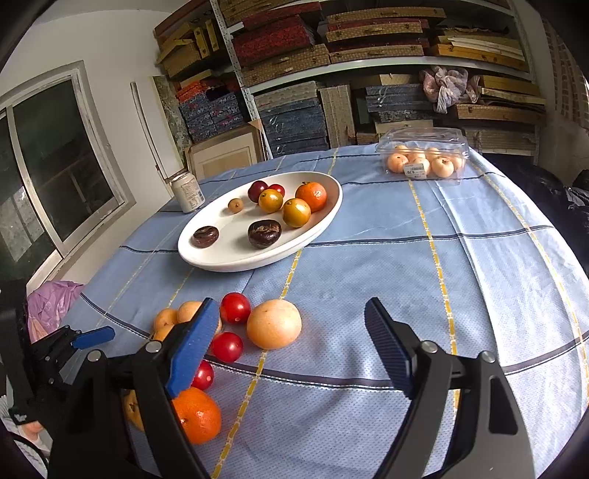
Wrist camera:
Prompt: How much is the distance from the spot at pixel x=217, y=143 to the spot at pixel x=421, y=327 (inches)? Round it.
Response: 62 in

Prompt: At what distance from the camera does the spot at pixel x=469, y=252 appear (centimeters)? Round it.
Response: 19 cm

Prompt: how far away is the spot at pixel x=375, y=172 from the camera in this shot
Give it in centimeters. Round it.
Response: 40 cm

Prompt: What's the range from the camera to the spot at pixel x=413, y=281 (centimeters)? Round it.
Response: 19 cm

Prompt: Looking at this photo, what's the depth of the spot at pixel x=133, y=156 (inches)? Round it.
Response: 46 in

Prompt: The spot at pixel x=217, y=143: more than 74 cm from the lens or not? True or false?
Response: true

